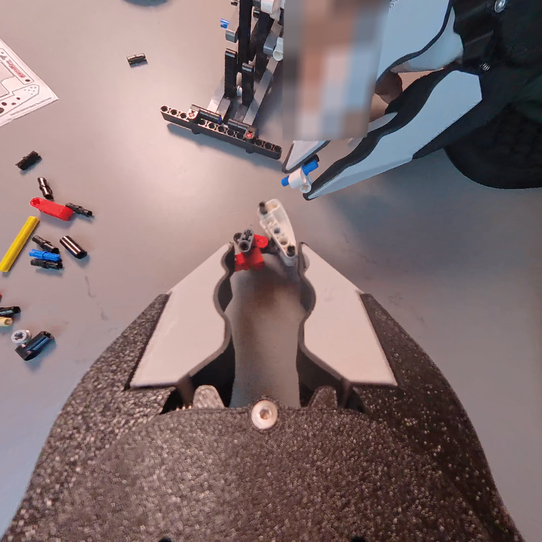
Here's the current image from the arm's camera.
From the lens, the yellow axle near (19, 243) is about 0.15 m away.
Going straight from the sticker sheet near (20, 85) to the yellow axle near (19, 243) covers 0.14 m.
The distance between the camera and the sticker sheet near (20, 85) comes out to 0.18 m.
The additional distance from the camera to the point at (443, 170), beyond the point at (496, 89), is 0.09 m.
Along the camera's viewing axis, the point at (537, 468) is 0.15 m out.
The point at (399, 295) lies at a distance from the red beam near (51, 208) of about 0.25 m.
